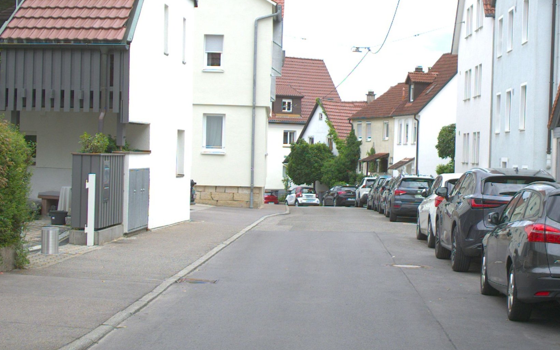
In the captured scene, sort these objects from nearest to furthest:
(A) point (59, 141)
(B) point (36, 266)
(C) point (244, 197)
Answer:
(B) point (36, 266) < (A) point (59, 141) < (C) point (244, 197)

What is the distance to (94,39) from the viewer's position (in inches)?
903

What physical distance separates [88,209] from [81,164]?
4798 mm

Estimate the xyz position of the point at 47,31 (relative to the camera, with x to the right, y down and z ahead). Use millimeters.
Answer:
(-4682, -2864, 23494)

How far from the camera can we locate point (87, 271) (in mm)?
16023

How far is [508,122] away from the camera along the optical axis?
42.7 m

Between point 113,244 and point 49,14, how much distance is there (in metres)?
5.61

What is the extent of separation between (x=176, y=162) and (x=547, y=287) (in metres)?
16.2

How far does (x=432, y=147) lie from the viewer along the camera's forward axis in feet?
238

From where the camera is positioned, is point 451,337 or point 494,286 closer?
point 451,337

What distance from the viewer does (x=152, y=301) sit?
13.0 metres

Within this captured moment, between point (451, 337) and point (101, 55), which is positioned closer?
point (451, 337)

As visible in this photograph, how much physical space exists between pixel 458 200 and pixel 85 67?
26.3 ft

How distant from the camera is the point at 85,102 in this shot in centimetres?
2300

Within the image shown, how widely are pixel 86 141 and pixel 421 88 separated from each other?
175 feet

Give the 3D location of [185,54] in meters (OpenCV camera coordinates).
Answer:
(-2.22, -2.82, 27.51)

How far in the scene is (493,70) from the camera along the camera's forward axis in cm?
4679

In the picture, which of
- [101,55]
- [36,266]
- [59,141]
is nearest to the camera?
[36,266]

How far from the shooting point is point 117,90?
22.8 metres

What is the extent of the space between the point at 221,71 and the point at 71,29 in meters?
19.8

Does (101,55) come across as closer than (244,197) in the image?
Yes

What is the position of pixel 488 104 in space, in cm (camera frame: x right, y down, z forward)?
(860, -290, 4813)

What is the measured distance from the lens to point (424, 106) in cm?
7440
